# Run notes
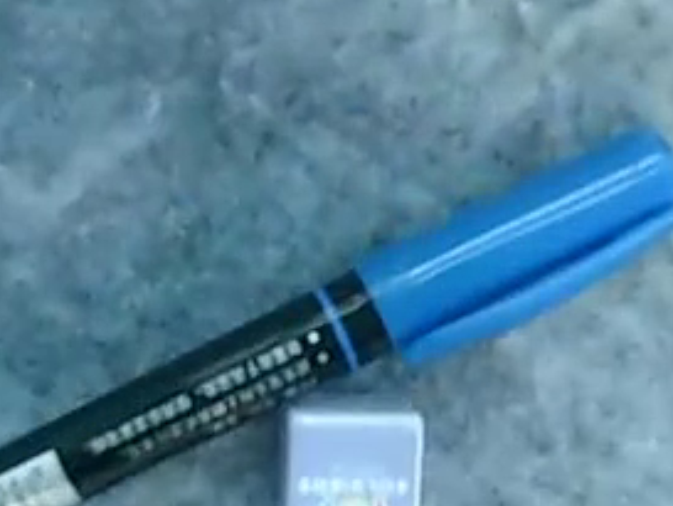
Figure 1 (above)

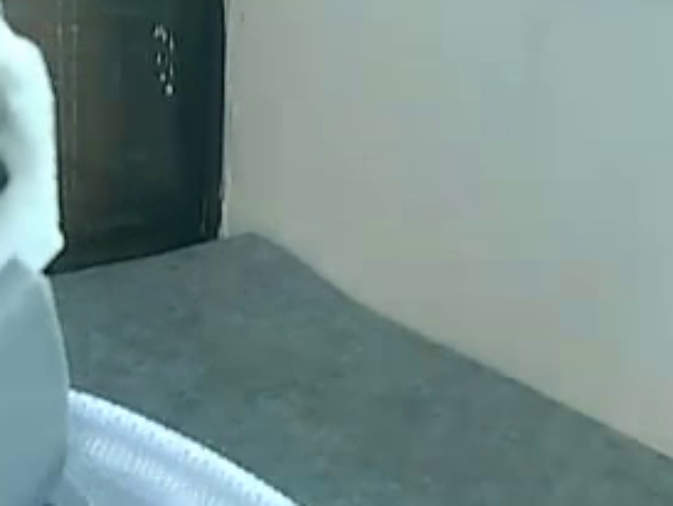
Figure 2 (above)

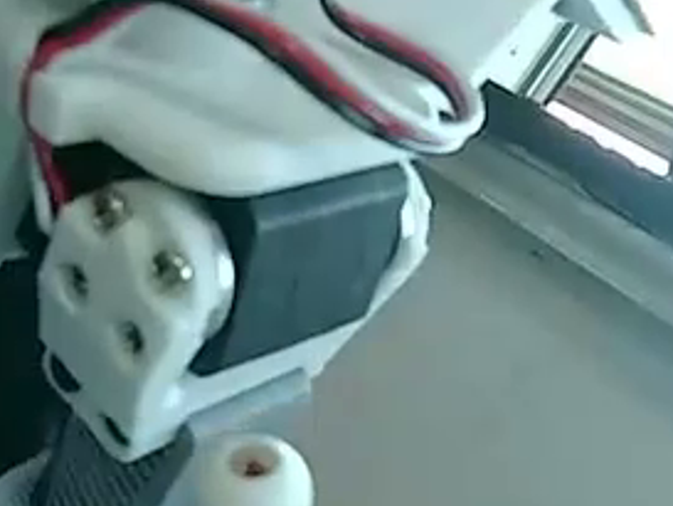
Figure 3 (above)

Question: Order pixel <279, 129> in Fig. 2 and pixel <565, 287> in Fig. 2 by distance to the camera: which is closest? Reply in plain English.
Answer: Measured from the camera, the closer of pixel <279, 129> in Fig. 2 and pixel <565, 287> in Fig. 2 is pixel <565, 287> in Fig. 2.

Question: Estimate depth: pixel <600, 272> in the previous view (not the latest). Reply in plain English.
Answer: Pixel <600, 272> in the previous view (not the latest) is at a depth of 54.4 cm.

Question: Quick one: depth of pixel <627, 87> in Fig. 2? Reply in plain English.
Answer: In camera coordinates, pixel <627, 87> in Fig. 2 has a depth of 51.3 cm.

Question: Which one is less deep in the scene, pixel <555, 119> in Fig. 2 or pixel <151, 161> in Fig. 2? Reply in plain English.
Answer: Between pixel <151, 161> in Fig. 2 and pixel <555, 119> in Fig. 2, the nearer to the camera turns out to be pixel <555, 119> in Fig. 2.

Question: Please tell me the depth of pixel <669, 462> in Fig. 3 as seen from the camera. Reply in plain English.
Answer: Pixel <669, 462> in Fig. 3 sits 52.0 cm from the camera.

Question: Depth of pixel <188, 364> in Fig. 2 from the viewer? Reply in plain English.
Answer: The camera's distance to pixel <188, 364> in Fig. 2 comes out to 59.9 cm.

